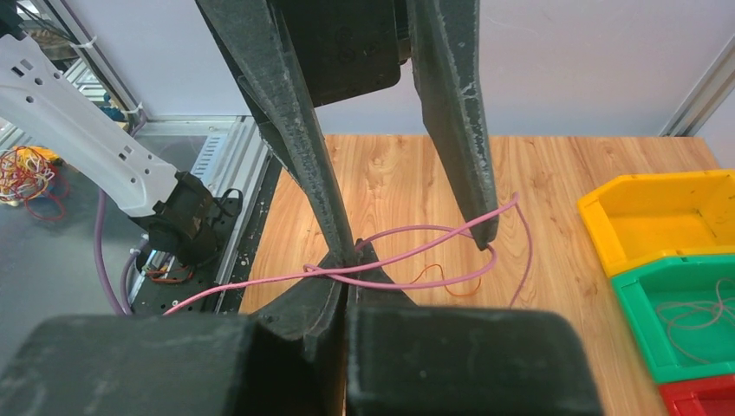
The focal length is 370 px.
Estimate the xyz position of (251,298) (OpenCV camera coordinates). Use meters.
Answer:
(-0.156, 0.129, 0.516)

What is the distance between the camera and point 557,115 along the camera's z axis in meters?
0.660

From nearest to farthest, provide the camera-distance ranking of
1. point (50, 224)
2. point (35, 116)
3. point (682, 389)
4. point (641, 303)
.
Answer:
point (35, 116)
point (682, 389)
point (641, 303)
point (50, 224)

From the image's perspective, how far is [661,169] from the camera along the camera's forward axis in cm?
58.4

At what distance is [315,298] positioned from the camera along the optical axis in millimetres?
87

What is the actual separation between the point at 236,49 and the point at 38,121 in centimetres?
36.1

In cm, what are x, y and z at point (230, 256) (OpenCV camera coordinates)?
(-19.9, 7.7, 55.7)

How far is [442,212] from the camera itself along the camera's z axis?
1.877 ft

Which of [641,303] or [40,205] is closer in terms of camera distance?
[641,303]

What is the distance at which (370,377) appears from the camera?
0.099 ft

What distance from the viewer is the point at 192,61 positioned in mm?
657

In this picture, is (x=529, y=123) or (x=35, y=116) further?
(x=529, y=123)

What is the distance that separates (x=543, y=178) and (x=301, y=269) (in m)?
0.407

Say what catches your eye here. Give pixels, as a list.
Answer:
- pink strand [452,232]

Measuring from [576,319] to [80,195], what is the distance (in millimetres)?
811

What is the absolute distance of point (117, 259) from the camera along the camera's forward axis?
1.859ft

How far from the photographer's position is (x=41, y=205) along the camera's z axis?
648 millimetres

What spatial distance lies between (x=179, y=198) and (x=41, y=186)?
1.209 feet
